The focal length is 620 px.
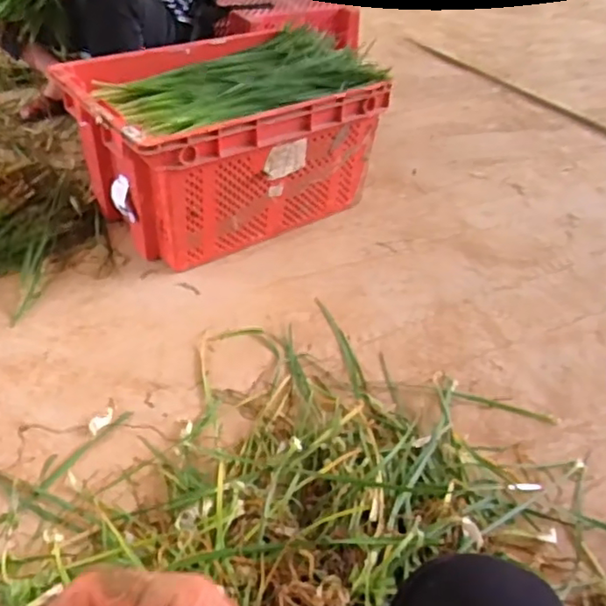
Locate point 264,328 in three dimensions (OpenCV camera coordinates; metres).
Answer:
(-0.071, 0.047, 1.126)

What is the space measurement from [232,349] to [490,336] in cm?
49.5

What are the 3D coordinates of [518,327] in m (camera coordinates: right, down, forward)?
(0.419, 0.047, 1.201)

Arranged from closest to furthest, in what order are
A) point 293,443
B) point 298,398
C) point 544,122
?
point 293,443
point 298,398
point 544,122

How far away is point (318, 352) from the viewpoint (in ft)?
3.610

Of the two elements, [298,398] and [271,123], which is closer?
[298,398]

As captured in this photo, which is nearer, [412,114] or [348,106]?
[348,106]

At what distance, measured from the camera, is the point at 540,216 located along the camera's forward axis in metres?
1.570

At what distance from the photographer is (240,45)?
139.3 cm

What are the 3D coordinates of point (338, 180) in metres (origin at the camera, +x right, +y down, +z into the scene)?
(0.080, -0.274, 1.388)

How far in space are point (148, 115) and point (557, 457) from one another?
0.962 metres

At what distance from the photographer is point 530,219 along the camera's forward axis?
1.581 meters

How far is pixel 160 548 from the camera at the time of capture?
0.760 metres

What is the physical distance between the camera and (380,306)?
120.9 cm

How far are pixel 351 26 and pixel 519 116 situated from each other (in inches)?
24.57

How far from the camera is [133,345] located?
1080 millimetres

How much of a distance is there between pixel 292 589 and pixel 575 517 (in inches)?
16.88

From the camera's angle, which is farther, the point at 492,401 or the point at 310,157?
the point at 310,157

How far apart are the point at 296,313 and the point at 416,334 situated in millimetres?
228

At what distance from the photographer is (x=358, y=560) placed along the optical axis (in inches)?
29.46

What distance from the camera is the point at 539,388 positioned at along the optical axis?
1090 mm

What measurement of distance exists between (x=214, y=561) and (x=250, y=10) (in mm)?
1377

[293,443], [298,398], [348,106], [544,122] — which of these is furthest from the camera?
[544,122]
